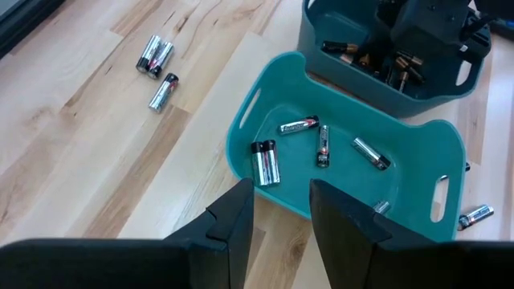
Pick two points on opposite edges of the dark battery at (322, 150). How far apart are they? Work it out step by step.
True span ~ 5.0 cm
Endpoints: (322, 125), (322, 167)
Span in the image = 167 - 125 = 42 px
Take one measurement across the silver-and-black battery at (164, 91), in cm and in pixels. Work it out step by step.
True span ~ 4.8 cm
Endpoints: (153, 109), (175, 75)
Span in the image = sqrt((175 - 153)**2 + (109 - 75)**2) = 40 px
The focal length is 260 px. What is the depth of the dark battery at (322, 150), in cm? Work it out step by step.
Distance from the camera = focal length * true span / span in the image = 260 * 5.0 / 42 = 31.0 cm
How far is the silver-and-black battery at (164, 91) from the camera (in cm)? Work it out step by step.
Distance from the camera = focal length * true span / span in the image = 260 * 4.8 / 40 = 31.2 cm
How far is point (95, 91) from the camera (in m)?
0.298
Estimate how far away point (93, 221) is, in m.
0.252
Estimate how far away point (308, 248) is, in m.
0.269
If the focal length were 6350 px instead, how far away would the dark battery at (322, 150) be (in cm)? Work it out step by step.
Distance from the camera = focal length * true span / span in the image = 6350 * 5.0 / 42 = 756.0 cm
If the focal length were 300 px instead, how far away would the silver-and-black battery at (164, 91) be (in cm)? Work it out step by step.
Distance from the camera = focal length * true span / span in the image = 300 * 4.8 / 40 = 36.0 cm
